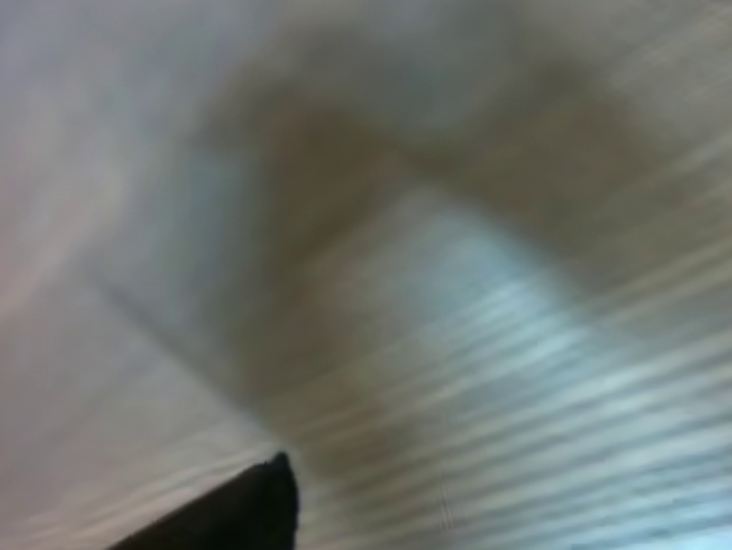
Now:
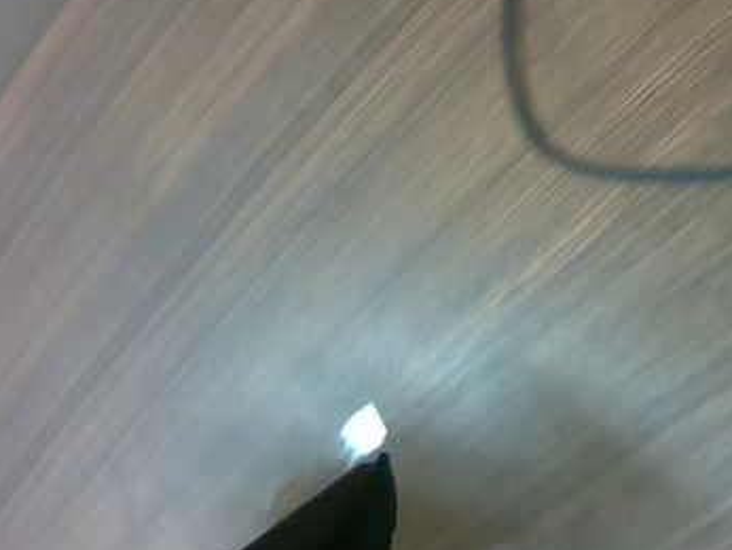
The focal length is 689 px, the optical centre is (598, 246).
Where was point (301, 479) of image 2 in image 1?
[227, 91]
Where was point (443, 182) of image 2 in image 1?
out of view
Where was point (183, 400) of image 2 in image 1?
out of view
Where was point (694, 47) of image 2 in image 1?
out of view
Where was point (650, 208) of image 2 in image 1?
out of view
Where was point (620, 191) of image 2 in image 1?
out of view
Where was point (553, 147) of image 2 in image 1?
out of view
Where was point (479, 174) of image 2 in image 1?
out of view
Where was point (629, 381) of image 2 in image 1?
out of view
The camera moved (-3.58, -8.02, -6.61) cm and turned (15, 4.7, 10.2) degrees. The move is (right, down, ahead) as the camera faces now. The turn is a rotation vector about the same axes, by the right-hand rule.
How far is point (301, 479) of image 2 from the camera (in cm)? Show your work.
Match in image 1: (227, 91)
Lens distortion: small
Without the rotation = (227, 91) rotated by (-15, -4.7, -10.2) degrees = (149, 345)
Parallax in x = 149 - 301 = -152 px
Pixels from centre = 149 - 598 = -449 px
Depth = (focal length * move right - pixels from centre * move ahead) / parallax = (689 * (-3.58) - (-449) * (-6.61)) / (-152) = (-2466.62 - 2967.89) / (-152) = -5434.51 / (-152) = 35.8 cm
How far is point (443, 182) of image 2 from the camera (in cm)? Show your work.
Match in image 1: out of view, so can't triangulate
Depth by eye ≈ 33.2 cm
